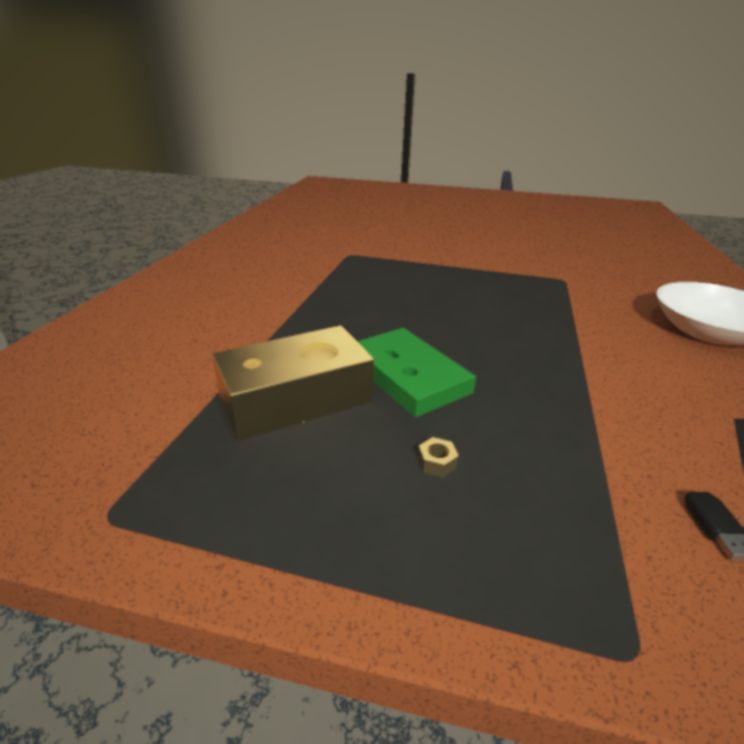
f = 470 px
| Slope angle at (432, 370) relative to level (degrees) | 0 |
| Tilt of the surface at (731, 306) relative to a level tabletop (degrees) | 48 |
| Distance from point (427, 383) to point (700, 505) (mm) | 161 |
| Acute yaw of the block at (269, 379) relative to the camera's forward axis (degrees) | 62 |
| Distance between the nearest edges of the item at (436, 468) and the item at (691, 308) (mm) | 254 |
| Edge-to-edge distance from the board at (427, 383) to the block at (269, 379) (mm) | 9 |
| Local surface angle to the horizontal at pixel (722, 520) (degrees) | 1 |
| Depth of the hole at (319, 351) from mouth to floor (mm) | 4 |
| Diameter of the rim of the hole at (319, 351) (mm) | 25 |
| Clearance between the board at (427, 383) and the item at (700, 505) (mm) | 134 |
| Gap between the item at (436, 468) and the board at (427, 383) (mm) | 32 |
